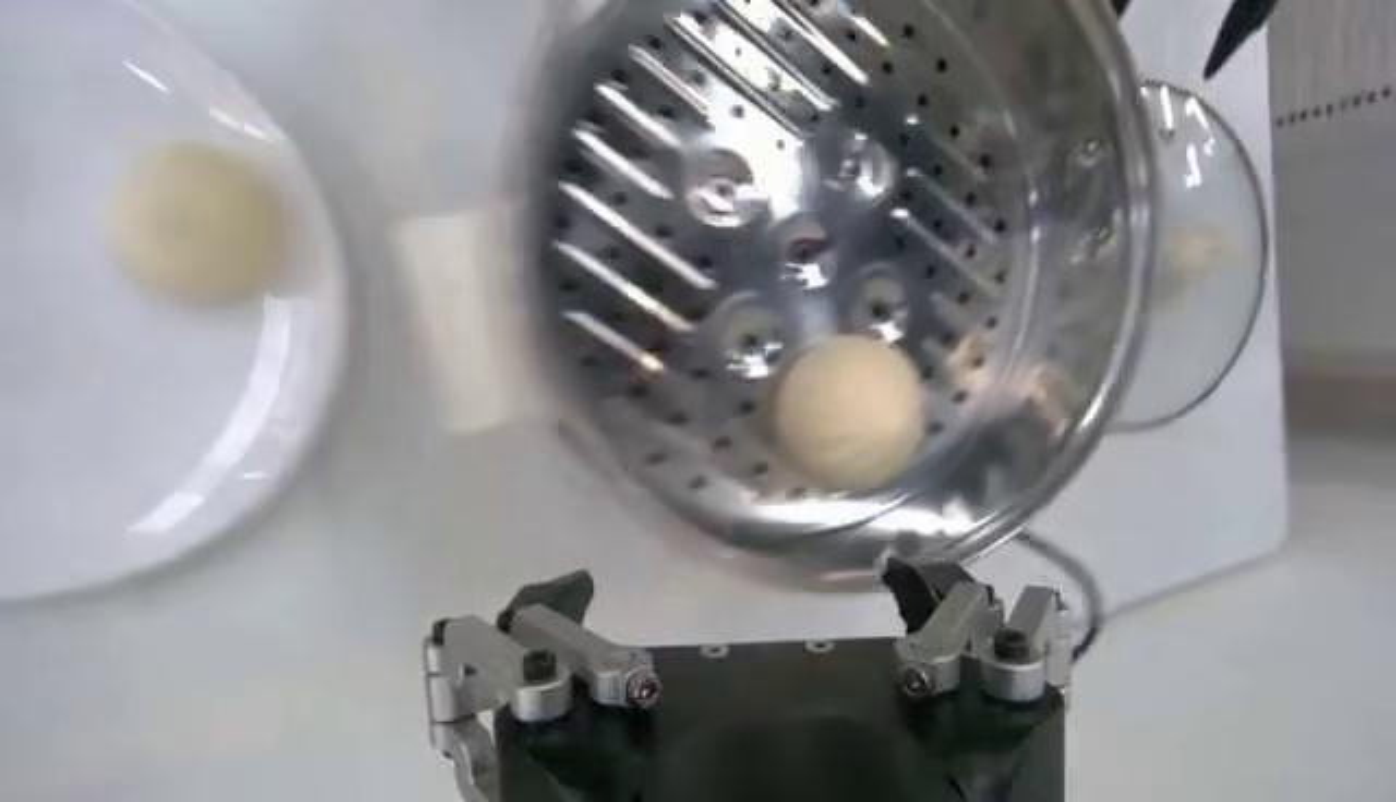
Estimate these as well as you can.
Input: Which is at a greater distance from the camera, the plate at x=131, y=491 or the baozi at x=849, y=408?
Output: The plate.
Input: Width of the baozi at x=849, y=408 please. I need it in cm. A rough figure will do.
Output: 8 centimetres.
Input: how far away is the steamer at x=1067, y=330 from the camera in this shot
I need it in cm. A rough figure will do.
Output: 38 centimetres.
